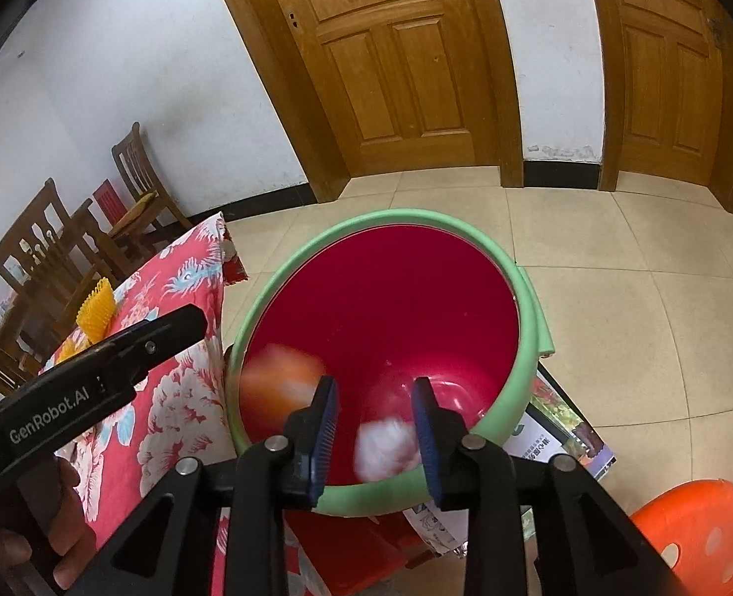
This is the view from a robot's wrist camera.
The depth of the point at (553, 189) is 105.2 cm.
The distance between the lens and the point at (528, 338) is 15.4 cm.
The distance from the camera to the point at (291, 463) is 7.3 cm.
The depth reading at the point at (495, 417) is 13.1 cm.
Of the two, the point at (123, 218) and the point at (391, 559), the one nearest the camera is the point at (391, 559).
